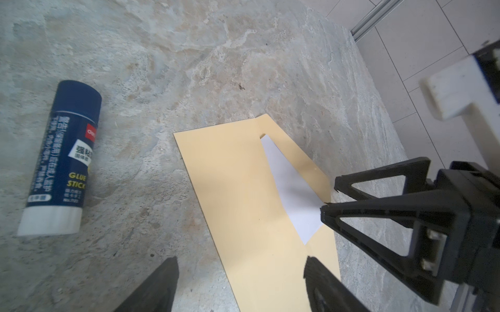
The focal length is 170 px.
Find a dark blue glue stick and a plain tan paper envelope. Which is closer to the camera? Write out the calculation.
Dark blue glue stick: pixel (52, 210), depth: about 10.0 cm
Plain tan paper envelope: pixel (262, 250), depth: about 18.3 cm
Compare the depths: 10.0 < 18.3
Closer: dark blue glue stick
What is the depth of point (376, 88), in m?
0.527
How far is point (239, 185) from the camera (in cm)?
19.3
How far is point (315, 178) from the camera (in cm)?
26.1
